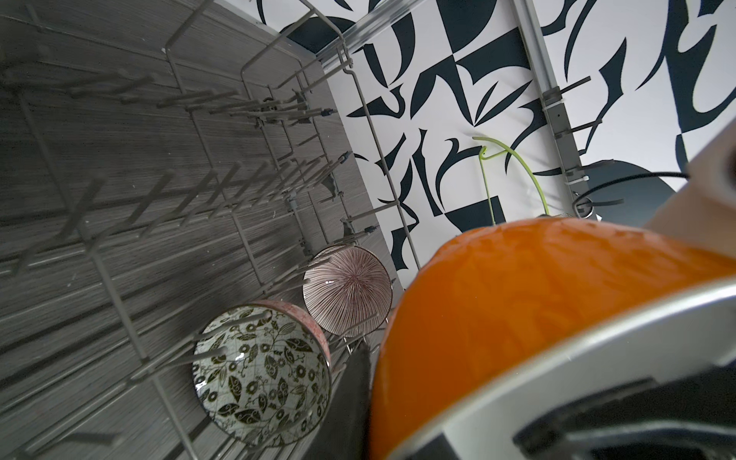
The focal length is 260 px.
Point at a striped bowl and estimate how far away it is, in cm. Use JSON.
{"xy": [346, 288], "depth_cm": 36.0}
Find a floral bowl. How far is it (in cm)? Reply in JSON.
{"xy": [261, 372], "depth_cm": 25.5}
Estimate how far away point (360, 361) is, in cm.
8.8
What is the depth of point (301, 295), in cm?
37.1
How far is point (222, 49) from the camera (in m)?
0.371
